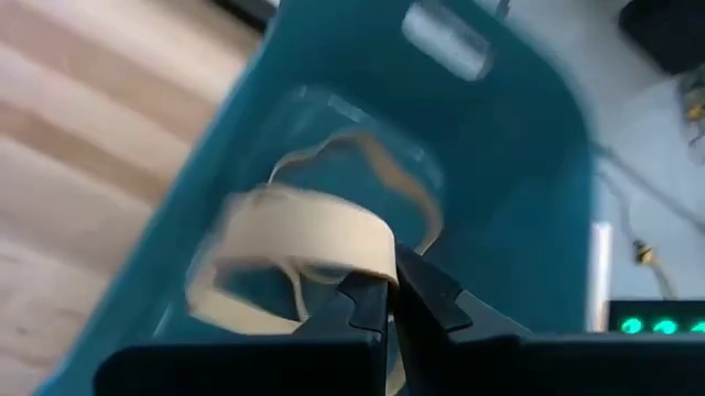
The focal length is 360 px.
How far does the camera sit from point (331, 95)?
254 mm

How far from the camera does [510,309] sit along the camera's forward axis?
0.20 metres

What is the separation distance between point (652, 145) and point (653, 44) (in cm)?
79.5

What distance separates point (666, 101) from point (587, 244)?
3.43 metres

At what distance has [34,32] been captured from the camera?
0.651 feet

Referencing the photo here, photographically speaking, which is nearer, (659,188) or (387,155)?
(387,155)

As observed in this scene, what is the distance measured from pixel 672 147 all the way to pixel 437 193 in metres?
3.15

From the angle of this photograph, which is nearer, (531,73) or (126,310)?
(126,310)

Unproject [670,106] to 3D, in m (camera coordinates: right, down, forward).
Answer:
(2.363, -0.700, 2.682)

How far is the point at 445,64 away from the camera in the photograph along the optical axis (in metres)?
0.22

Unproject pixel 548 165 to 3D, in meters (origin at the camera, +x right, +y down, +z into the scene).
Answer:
(0.117, -0.020, 0.220)

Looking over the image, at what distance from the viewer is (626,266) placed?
6.285 ft

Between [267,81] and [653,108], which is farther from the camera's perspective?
[653,108]

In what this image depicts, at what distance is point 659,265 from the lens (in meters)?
2.06

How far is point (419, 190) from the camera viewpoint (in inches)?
10.56

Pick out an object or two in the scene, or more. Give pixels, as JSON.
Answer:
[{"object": "wide tan rubber band", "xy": [308, 237]}]

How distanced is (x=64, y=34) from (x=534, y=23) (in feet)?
8.13

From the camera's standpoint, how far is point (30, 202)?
0.18 m
